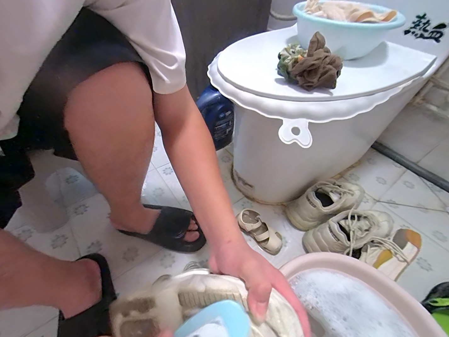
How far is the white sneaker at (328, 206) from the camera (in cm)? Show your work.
Opposite edges: (288, 220), (361, 187)
True size across the view ≈ 25.8 cm
Apparent size = √((361 - 288)² + (220 - 187)²) = 80 px
Focal length ≈ 200 px
Distance from the camera = focal length · true size / apparent size = 200 · 25.8 / 80 = 64.5 cm
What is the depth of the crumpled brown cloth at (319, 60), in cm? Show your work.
Opposite edges: (325, 39), (296, 83)
True size across the view ≈ 8.8 cm
Apparent size = √((325 - 296)² + (83 - 39)²) = 53 px
Distance from the camera = focal length · true size / apparent size = 200 · 8.8 / 53 = 33.2 cm
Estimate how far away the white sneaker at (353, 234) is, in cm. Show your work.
Opposite edges: (304, 248), (389, 215)
True size across the view ≈ 26.4 cm
Apparent size = √((389 - 304)² + (248 - 215)²) = 91 px
Distance from the camera = focal length · true size / apparent size = 200 · 26.4 / 91 = 58.0 cm
